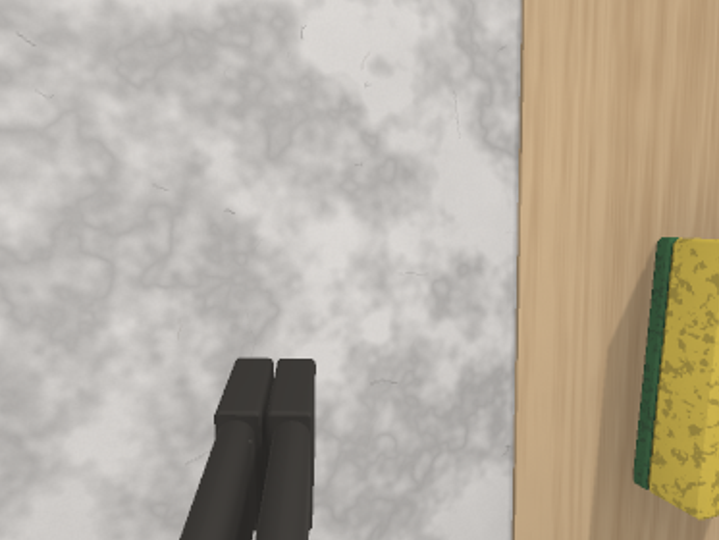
Operator: What's the camera's distance to pixel (x=669, y=315)?
(1) 304 mm
(2) 126 mm
(3) 82 mm
(4) 196 mm
Robot: (4) 196 mm
Operator: Is pixel (x=544, y=49) in excess of 390 mm from the lens?
(1) Yes
(2) No
Robot: (2) No
Operator: Distance of pixel (x=425, y=402) from the lens?
(1) 86 mm
(2) 166 mm
Robot: (2) 166 mm
